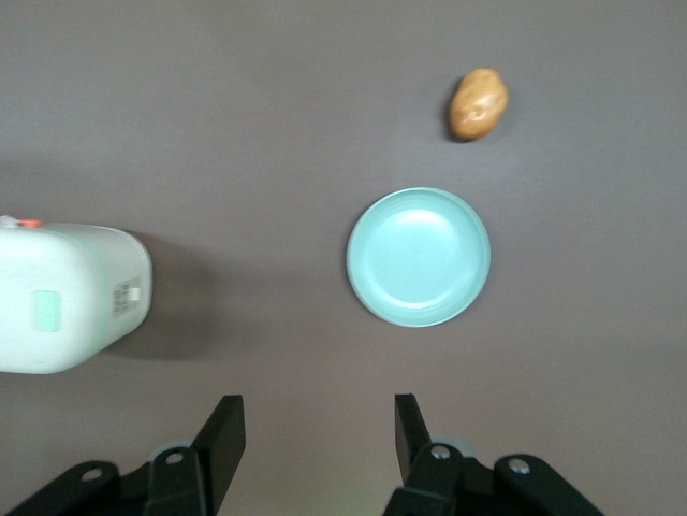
How wide is the potato where the fingers would close on it? [mm] Roughly is fine.
66 millimeters
Please check if the mint-green plate's width goes beyond 100 millimeters.
yes
Depth comparison between the green button and the mint-green plate: which is farther?
the mint-green plate
